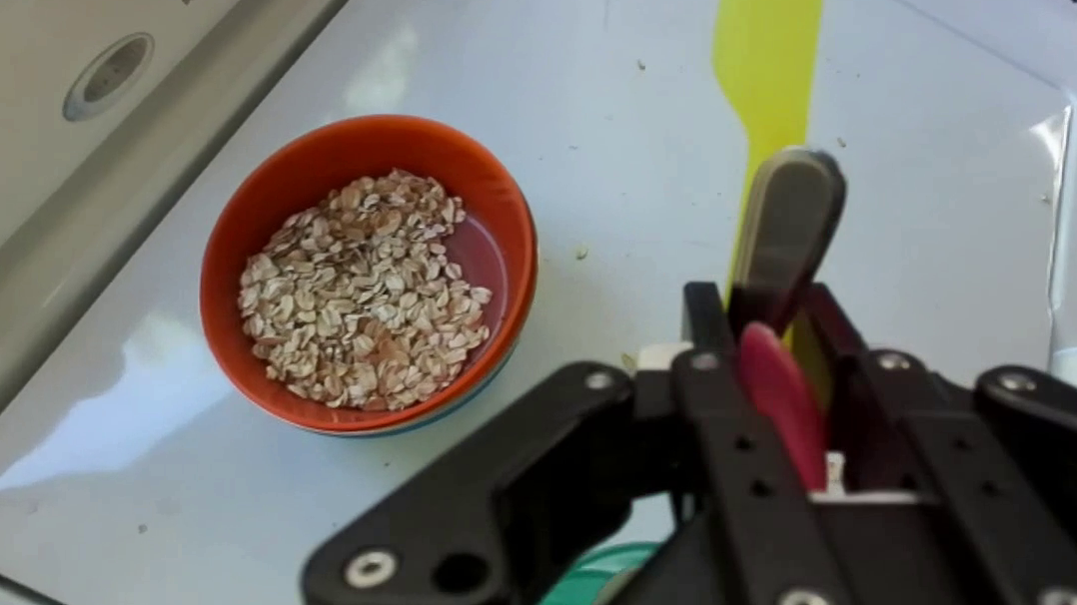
(1) I need the width of the silver handle.
Solution: Approx. 0.018 meters.
(2) What is the longest measurement of the silver handle?
Solution: Approx. 0.038 meters.
